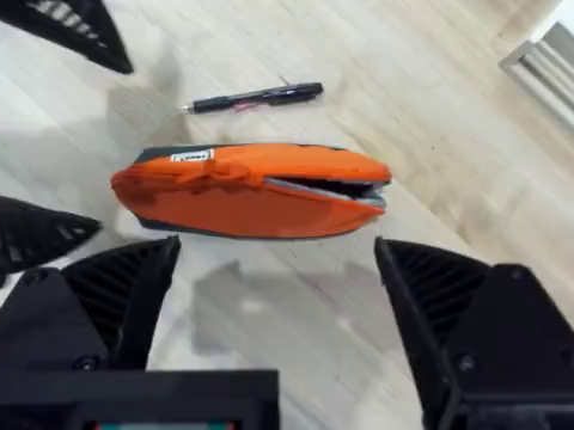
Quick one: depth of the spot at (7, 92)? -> roughly 40.9 centimetres
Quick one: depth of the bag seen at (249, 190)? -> roughly 33.5 centimetres
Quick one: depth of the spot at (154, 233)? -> roughly 40.9 centimetres
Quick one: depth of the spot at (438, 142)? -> roughly 44.5 centimetres
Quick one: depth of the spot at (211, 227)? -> roughly 37.7 centimetres
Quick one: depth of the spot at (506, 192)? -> roughly 44.7 centimetres
